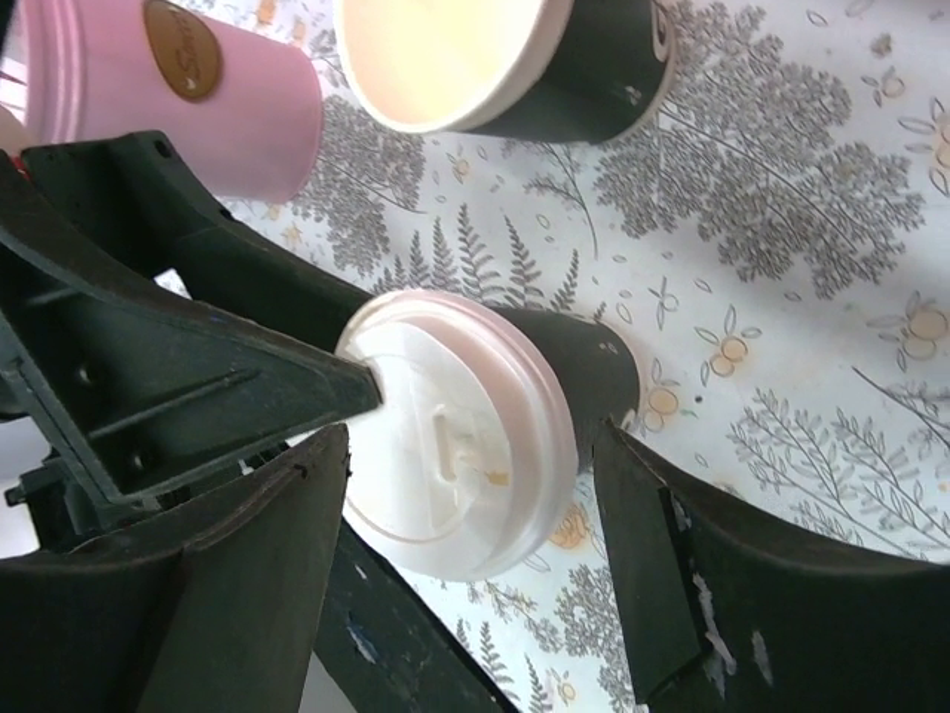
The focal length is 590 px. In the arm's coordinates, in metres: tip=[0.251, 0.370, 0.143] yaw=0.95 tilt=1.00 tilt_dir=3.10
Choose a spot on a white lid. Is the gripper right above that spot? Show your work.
White lid: pixel (463, 464)
Going straight down, the gripper lands at: (484, 434)
Error right in the picture ≈ -0.010 m
Error up in the picture ≈ -0.011 m
Picture right, in the arm's axes = (cos(yaw), sin(yaw)) = (cos(0.95), sin(0.95)) = (0.582, 0.813)
Picture up, in the arm's axes = (-sin(yaw), cos(yaw)) = (-0.813, 0.582)
Move = error right × picture right + error up × picture up = -0.010 × (0.582, 0.813) + (-0.011) × (-0.813, 0.582) = (0.003, -0.015) m
Goal = tip + move = (0.251, 0.370) + (0.003, -0.015) = (0.254, 0.355) m
Distance to move = √(0.003² + (-0.015)²) = 0.015 m
Lined up (within 0.02 m)? 0.015 < 0.02, so yes
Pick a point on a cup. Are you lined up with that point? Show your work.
Cup: pixel (532, 70)
Going straight down, the gripper lands at: (484, 434)
Error right in the picture ≈ 0.002 m
Error up in the picture ≈ 0.097 m
Picture right, in the arm's axes = (cos(yaw), sin(yaw)) = (cos(0.95), sin(0.95)) = (0.582, 0.813)
Picture up, in the arm's axes = (-sin(yaw), cos(yaw)) = (-0.813, 0.582)
Move = error right × picture right + error up × picture up = 0.002 × (0.582, 0.813) + 0.097 × (-0.813, 0.582) = (-0.078, 0.058) m
Goal = tip + move = (0.251, 0.370) + (-0.078, 0.058) = (0.173, 0.428) m
Distance to move = √((-0.078)² + 0.058²) = 0.097 m
Lined up (within 0.02 m)? 0.097 ≥ 0.02, so no
